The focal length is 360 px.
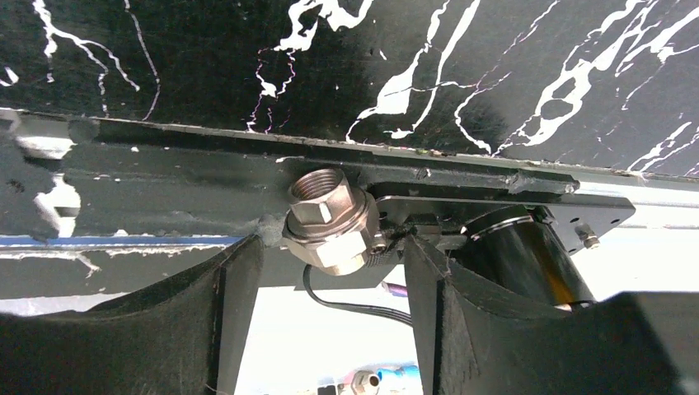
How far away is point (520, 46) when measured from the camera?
0.412 feet

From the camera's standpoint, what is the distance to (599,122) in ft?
0.551

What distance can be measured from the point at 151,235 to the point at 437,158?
0.142 m

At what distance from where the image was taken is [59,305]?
20.6 cm

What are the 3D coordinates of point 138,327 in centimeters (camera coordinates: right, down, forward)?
(-3.7, 2.2, 6.2)

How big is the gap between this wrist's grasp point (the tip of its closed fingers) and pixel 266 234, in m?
0.056

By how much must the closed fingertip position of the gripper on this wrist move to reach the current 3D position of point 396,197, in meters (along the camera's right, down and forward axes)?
(0.031, -0.020, 0.030)

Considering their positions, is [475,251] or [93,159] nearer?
[93,159]

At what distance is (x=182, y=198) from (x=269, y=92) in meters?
0.069

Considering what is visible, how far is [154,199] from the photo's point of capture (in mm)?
154

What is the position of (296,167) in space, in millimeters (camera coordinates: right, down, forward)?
(-23, -15, 155)

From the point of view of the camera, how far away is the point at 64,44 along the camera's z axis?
0.314 feet

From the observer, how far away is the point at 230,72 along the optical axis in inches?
4.41

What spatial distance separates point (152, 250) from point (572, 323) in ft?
0.610

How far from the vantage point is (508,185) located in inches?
7.75

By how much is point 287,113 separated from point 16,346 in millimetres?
101

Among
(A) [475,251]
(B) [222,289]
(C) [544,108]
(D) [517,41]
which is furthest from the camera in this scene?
(A) [475,251]

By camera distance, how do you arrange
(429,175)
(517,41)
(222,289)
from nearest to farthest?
1. (222,289)
2. (517,41)
3. (429,175)

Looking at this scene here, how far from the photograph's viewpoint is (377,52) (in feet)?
0.382

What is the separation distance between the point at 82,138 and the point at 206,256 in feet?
0.284

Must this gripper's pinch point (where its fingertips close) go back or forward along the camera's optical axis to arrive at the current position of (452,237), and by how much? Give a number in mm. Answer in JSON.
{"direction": "forward", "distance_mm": 67}

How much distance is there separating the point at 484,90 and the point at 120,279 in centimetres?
20.6

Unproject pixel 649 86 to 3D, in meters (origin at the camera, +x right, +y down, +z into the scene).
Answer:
(0.132, -0.050, 0.155)

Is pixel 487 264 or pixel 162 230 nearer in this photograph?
pixel 162 230

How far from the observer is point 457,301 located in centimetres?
7.9

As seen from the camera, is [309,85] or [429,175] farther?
[429,175]

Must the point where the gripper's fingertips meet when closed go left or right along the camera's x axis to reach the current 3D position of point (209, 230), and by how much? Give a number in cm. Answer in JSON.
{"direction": "left", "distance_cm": 6.2}
